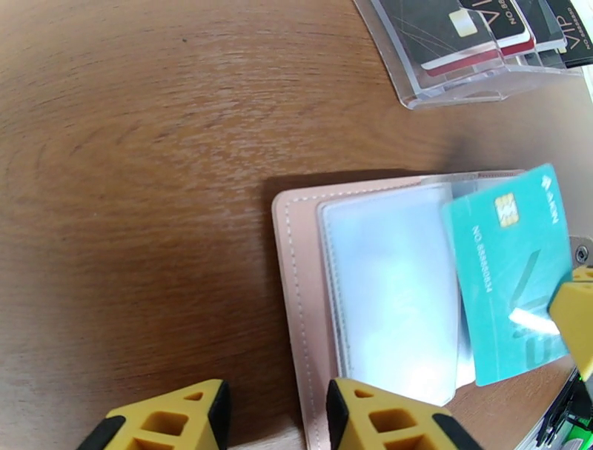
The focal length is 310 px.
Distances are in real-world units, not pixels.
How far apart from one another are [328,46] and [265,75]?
2.9cm

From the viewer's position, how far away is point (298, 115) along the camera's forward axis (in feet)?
0.31

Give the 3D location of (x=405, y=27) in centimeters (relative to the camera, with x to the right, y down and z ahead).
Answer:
(4.8, -8.0, 9.3)

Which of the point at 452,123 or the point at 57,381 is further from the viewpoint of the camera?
the point at 452,123

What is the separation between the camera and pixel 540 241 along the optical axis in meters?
0.07

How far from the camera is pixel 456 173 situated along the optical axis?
11.6 centimetres

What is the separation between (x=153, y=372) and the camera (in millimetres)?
82

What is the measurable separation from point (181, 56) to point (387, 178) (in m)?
0.08

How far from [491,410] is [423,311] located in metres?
0.13

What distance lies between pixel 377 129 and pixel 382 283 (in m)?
0.05

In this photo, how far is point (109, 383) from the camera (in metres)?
0.08

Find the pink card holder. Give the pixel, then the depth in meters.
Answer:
[292, 296], 0.091 meters

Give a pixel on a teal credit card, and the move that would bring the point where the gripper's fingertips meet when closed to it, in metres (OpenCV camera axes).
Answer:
(504, 274), offset (0.077, -0.033, -0.001)

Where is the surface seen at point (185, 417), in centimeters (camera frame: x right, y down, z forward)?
(-2.5, 4.8, 6.7)

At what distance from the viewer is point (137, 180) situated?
8.0 cm

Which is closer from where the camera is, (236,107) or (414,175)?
(236,107)

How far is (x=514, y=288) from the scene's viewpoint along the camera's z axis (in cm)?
8.6

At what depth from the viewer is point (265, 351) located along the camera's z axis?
93 millimetres

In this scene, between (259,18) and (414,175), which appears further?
(414,175)
